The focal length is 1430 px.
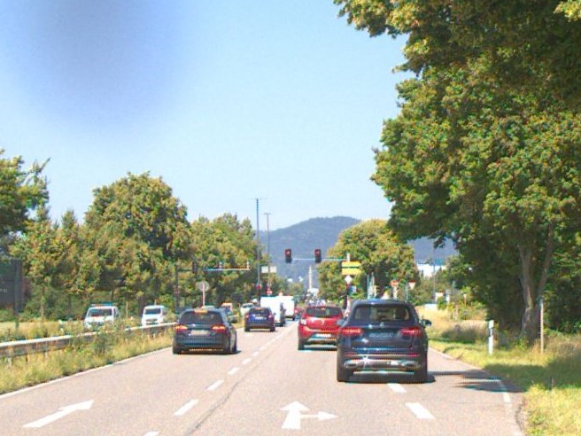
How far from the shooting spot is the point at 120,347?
41.0 meters

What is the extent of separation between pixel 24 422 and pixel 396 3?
29.4 ft

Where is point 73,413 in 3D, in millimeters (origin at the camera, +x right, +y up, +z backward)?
(-3141, -2695, -20746)

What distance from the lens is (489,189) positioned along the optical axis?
42302 millimetres

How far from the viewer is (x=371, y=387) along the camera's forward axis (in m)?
27.1

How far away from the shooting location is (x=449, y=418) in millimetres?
19747

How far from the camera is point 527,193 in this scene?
135 ft

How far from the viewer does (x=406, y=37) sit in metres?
27.3

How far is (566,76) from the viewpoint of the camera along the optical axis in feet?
91.7

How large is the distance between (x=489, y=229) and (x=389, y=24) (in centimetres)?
2059

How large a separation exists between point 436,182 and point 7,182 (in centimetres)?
2978

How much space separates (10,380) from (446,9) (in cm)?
1048

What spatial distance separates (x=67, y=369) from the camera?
102 ft

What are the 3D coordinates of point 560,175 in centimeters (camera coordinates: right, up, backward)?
(823, 124, -4349)

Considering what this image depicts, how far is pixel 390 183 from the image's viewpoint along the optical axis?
5637cm

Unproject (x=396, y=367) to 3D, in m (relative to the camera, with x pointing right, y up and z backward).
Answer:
(2.07, -2.79, -27.86)

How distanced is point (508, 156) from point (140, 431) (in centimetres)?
2656
